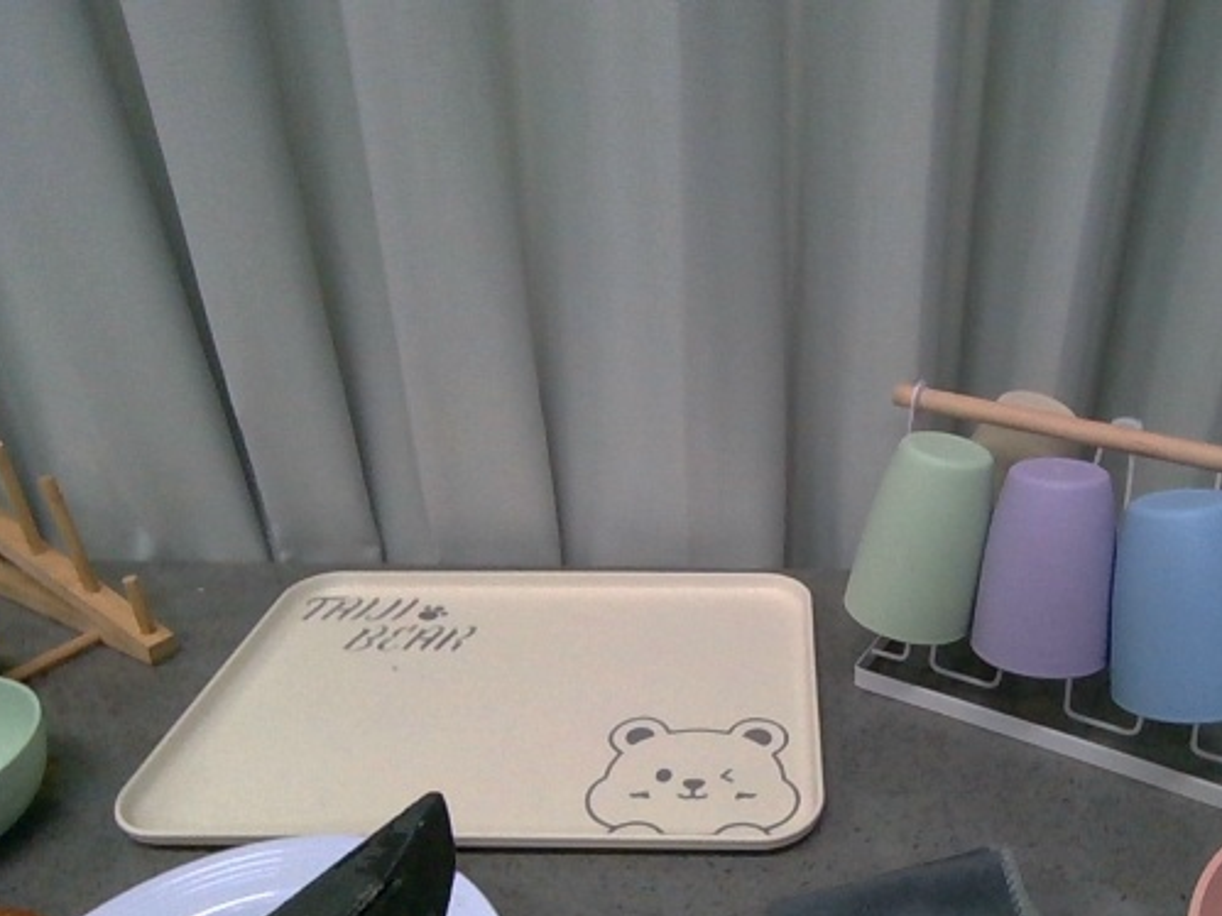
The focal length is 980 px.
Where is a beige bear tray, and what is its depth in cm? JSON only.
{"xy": [584, 709], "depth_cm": 60.6}
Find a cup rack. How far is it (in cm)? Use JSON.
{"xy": [1073, 721], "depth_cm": 58.6}
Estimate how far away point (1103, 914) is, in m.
0.466
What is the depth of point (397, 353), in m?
0.694
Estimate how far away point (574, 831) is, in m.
0.513
